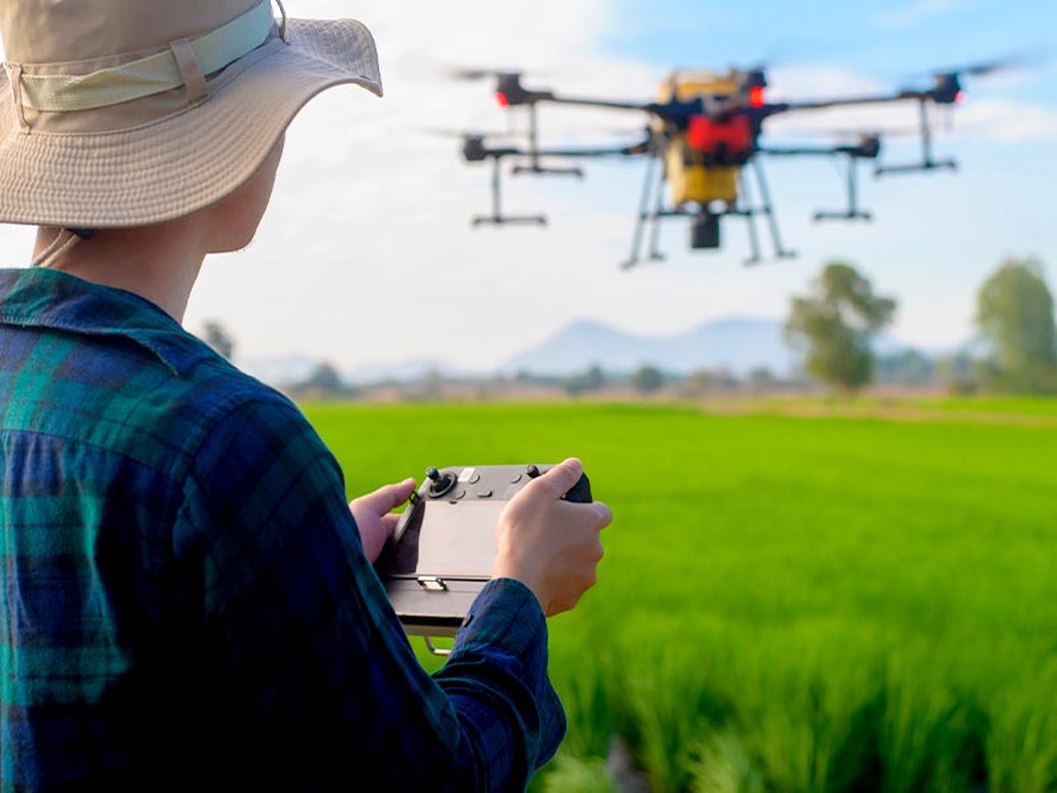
How far is the controller screen at [449, 541] located from the spot at [116, 40]?
55 cm
Can you measure the remote controller at [452, 542] to the spot at [61, 498]?
44 cm
Distance of the remote controller at [452, 542] from the lens?
164 cm
I want to know how far the controller screen at [449, 541] is from the camera.
164 cm
Estimate the true distance between the spot at [25, 320] and the spot at [304, 509].
27 cm
The spot at [304, 509]: more than 50 cm from the lens or not?
yes
